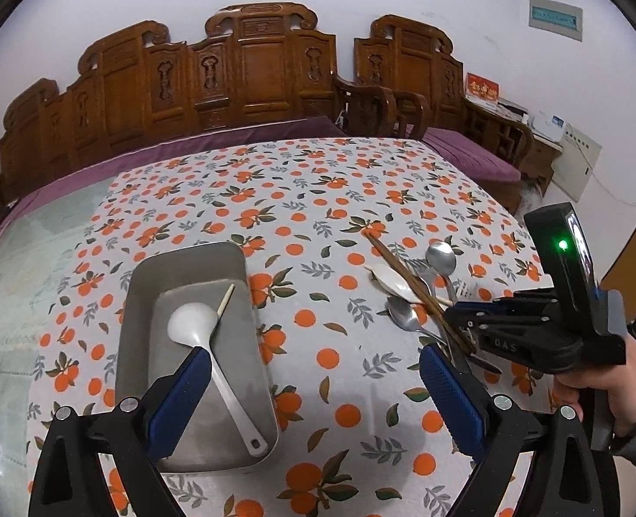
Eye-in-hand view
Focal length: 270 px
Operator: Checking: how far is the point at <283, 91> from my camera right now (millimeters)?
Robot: It's about 1071 mm away.
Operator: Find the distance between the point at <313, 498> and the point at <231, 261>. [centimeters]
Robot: I'd say 24 cm.
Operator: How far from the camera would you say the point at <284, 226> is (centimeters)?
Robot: About 37 cm.
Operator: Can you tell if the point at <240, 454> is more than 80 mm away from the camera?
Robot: yes
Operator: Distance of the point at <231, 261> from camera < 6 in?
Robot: no
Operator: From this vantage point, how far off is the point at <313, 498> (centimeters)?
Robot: Looks like 14 cm.
